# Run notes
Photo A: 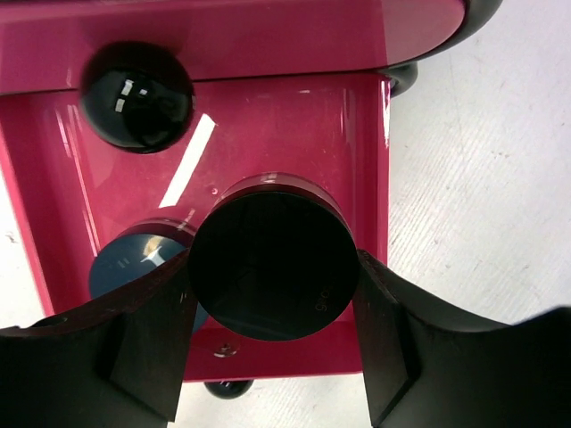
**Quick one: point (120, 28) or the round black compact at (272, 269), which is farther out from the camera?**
The round black compact at (272, 269)

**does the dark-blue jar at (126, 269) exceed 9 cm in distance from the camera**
Yep

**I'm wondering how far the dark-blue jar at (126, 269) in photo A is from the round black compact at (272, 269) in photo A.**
Approximately 8.9 cm

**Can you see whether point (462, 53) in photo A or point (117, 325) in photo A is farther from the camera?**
Point (462, 53) in photo A

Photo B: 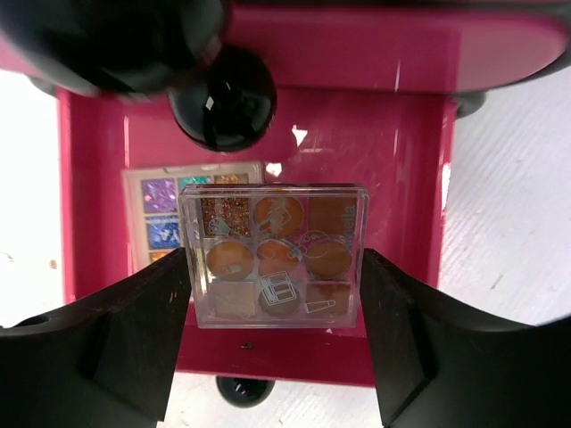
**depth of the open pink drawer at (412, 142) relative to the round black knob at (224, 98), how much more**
Approximately 7.8 cm

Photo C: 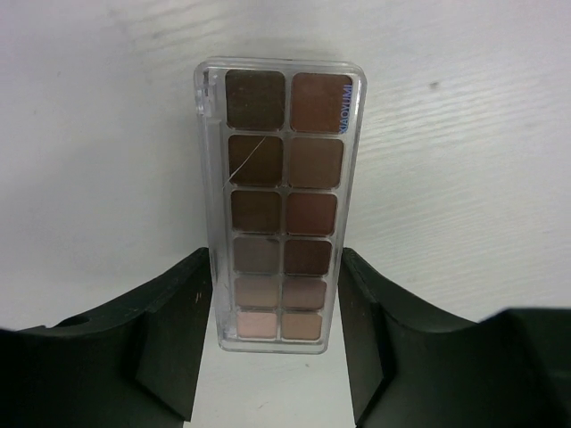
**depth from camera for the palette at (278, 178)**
Approximately 12.1 cm

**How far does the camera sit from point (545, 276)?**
Approximately 17.9 cm

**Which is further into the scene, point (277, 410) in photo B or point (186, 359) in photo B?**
Point (277, 410) in photo B

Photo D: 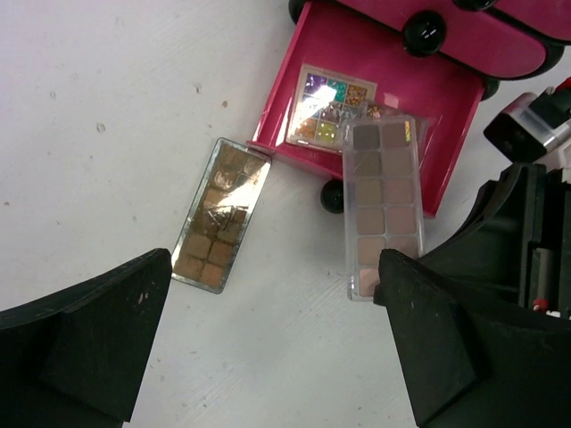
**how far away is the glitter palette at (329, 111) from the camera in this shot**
Approximately 31.0 cm

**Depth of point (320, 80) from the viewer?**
Approximately 30.7 cm

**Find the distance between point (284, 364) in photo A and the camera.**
Approximately 19.2 cm

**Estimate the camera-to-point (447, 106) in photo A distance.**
Approximately 24.4 cm

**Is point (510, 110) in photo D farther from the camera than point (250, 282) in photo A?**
Yep

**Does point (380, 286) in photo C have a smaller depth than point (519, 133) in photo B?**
Yep

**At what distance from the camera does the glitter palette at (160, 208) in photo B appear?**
Approximately 17.8 cm

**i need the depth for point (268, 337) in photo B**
Approximately 17.9 cm

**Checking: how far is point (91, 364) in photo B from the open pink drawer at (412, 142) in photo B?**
Approximately 15.7 cm

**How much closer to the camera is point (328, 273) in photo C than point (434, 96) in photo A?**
10.3 cm

